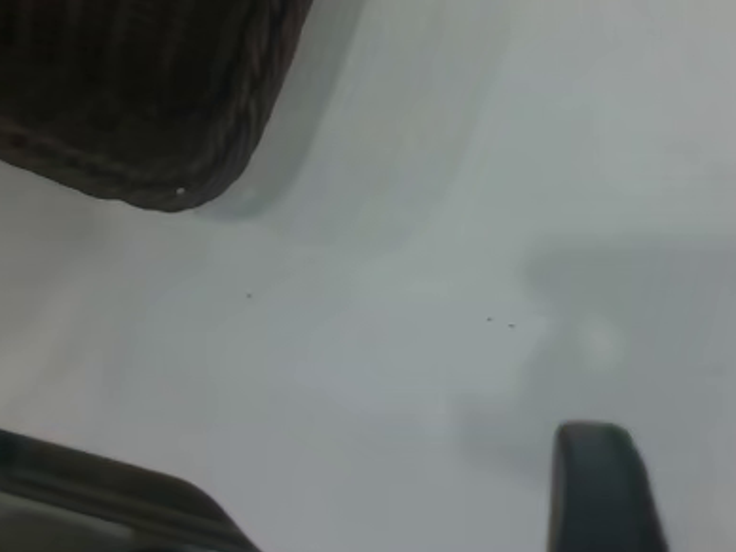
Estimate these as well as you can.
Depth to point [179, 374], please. Close to 20.3 inches.
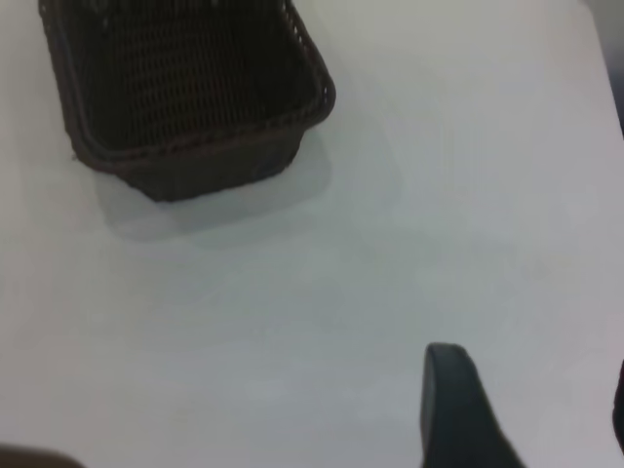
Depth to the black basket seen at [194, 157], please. Close to 16.1 inches.
